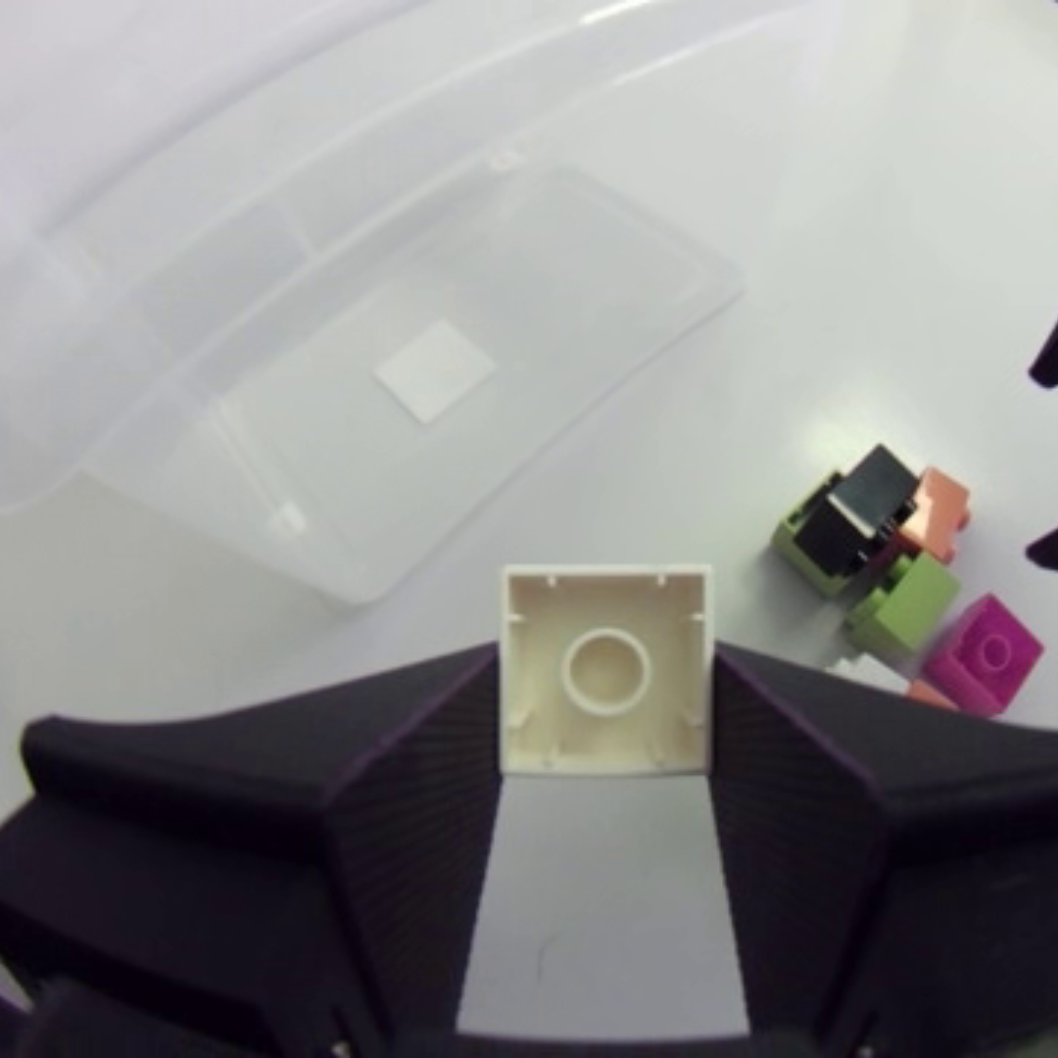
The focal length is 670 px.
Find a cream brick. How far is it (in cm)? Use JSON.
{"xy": [603, 662], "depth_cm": 10.0}
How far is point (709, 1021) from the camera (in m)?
0.165
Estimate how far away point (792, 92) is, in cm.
37.9
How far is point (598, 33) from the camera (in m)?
0.101
